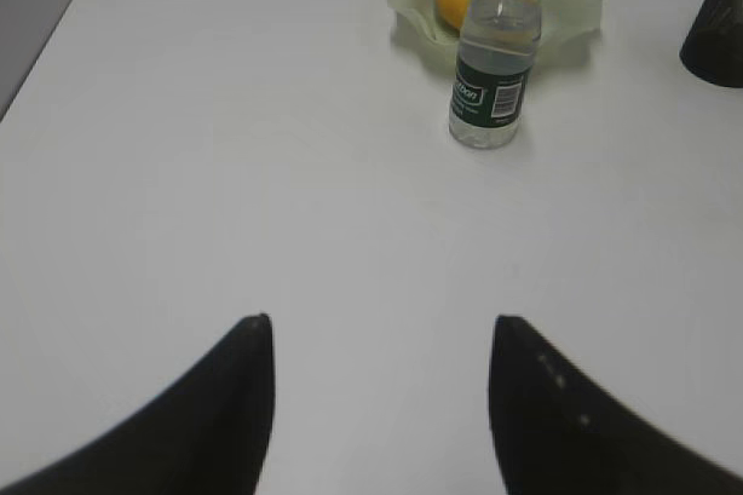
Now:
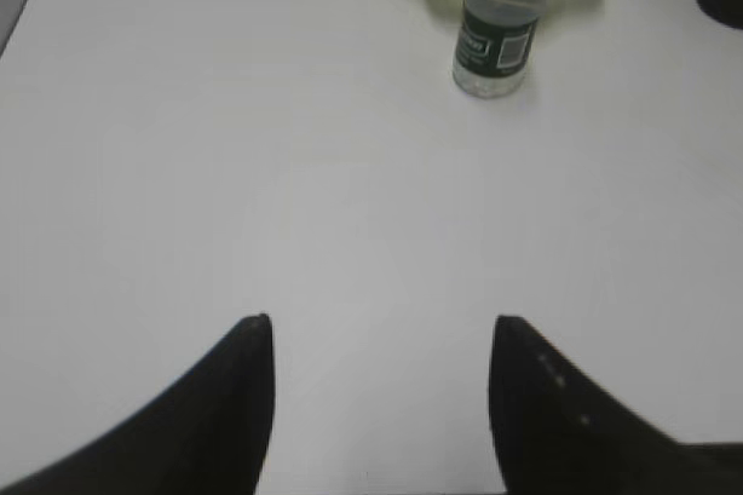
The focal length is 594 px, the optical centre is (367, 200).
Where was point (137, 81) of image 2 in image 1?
[137, 131]
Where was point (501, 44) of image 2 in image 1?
[495, 92]
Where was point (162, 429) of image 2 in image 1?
on the gripper
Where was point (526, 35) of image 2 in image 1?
[519, 85]
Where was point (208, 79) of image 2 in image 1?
[208, 129]
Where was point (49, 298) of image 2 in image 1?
[34, 342]
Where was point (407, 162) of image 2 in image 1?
[404, 208]
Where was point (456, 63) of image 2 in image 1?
[452, 115]
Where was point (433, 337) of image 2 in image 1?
[433, 381]
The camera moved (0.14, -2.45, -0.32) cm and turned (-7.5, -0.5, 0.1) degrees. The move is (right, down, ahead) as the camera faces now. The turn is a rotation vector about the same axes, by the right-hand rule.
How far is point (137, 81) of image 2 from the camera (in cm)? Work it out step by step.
In image 1: (137, 131)
Lens distortion: small
Corrected for the turn = (137, 131) rotated by (7.5, 0.5, -0.1) degrees = (137, 51)
Parallax in y = 51 − 81 = -30 px
Pixels from centre = 51 − 200 = -149 px
Depth = (focal length × move down − pixels from centre × move ahead) ÷ parallax = (594 × (-2.45) − (-149) × (-0.32)) ÷ (-30) = (-1455.3 − 47.68) ÷ (-30) = -1502.98 ÷ (-30) = 50.1 cm
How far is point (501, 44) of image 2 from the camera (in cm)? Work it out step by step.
In image 1: (495, 92)
Lens distortion: small
Corrected for the turn = (495, 92) rotated by (7.5, 0.5, -0.1) degrees = (505, 9)
Parallax in y = 9 − 44 = -35 px
Pixels from centre = 9 − 200 = -191 px
Depth = (focal length × move down − pixels from centre × move ahead) ÷ parallax = (594 × (-2.45) − (-191) × (-0.32)) ÷ (-35) = (-1455.3 − 61.12) ÷ (-35) = -1516.42 ÷ (-35) = 43.3 cm
